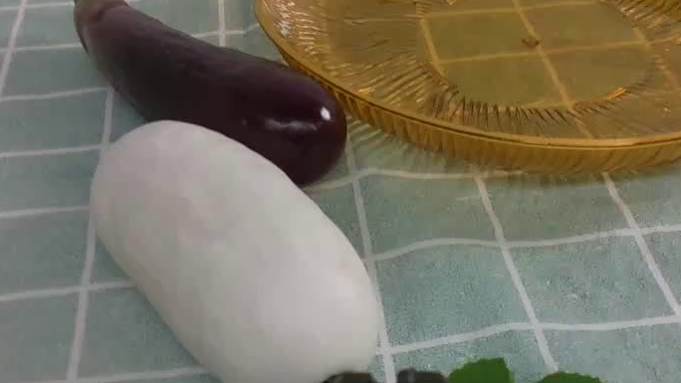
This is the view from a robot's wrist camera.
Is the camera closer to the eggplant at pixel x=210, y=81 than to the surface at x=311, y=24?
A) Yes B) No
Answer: A
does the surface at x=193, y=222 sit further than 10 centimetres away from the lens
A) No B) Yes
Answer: B
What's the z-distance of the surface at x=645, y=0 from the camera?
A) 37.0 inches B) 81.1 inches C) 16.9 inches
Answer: C
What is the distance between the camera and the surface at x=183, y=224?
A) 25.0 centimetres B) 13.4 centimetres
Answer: A
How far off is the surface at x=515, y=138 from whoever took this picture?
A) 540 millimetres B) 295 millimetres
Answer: B
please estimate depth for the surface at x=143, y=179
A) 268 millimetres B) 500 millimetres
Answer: A
